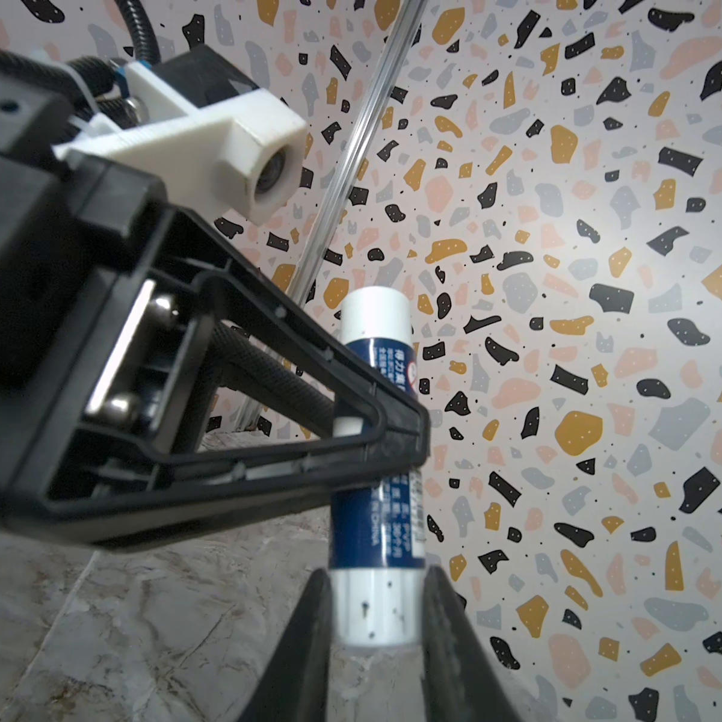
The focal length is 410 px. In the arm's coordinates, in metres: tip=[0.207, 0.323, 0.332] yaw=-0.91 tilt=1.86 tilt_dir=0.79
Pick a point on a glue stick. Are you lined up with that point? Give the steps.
Glue stick: at (375, 525)
Going straight down, the gripper lands at: (373, 589)
Gap right in the image ≈ -0.004 m
Gap up in the image ≈ 0.004 m
Image right, in the arm's axes = (cos(yaw), sin(yaw)) = (cos(-0.91), sin(-0.91)) = (0.614, -0.790)
Image up, in the arm's axes = (-sin(yaw), cos(yaw)) = (0.790, 0.614)
Move = gap right * image right + gap up * image up = -0.004 * (0.614, -0.790) + 0.004 * (0.790, 0.614) = (0.001, 0.006) m
Goal = tip + move = (0.207, 0.323) + (0.001, 0.006) = (0.208, 0.329) m
Length of the move = sqrt(0.001^2 + 0.006^2) = 0.006 m
Lined up (within 0.02 m)? 0.006 < 0.02, so yes
